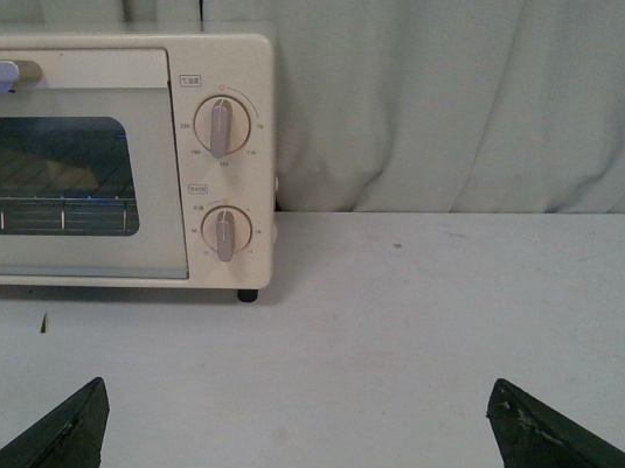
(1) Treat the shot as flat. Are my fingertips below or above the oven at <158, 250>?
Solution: Below
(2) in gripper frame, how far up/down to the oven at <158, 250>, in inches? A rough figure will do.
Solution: down 3
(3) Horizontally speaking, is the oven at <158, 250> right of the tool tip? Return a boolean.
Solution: False
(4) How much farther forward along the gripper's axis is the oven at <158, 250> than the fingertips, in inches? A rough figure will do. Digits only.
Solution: 9
